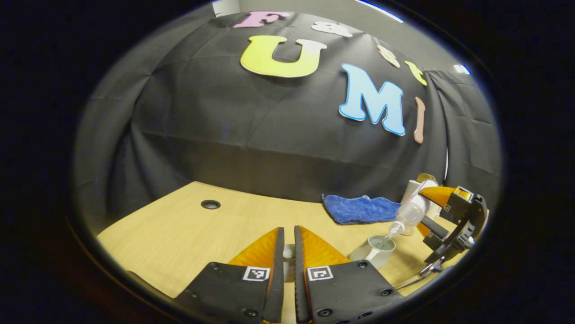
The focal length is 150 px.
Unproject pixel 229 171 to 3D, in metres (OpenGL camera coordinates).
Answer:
(-0.213, -0.018, -0.500)

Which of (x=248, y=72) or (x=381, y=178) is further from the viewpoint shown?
(x=381, y=178)

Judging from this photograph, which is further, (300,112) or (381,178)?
(381,178)

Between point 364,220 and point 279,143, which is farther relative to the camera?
point 279,143

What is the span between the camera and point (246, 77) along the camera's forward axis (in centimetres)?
41.6

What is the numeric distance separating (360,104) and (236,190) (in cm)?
64.6

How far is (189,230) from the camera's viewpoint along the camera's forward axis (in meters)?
0.224

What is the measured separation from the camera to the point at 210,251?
189 mm

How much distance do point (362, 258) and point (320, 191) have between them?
1.248 ft

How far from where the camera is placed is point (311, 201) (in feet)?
1.838

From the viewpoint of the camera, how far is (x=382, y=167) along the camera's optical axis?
0.552 meters

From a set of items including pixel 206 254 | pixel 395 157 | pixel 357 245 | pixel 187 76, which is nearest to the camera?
pixel 206 254

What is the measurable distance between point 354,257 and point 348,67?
0.766 meters

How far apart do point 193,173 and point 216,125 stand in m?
0.237

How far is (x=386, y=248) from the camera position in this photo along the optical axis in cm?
18.0

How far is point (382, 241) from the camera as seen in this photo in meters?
0.198

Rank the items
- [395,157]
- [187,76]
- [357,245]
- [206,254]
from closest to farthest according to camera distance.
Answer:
[206,254] < [357,245] < [187,76] < [395,157]

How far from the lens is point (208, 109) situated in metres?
0.424

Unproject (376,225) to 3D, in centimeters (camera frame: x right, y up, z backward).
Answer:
(30.6, -22.4, -38.6)

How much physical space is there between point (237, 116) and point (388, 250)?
0.581 metres

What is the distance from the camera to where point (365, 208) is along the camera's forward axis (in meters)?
0.471

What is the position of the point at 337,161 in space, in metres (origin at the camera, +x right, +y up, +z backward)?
(0.192, 0.027, -0.524)

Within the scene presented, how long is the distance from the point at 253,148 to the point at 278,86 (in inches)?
11.02
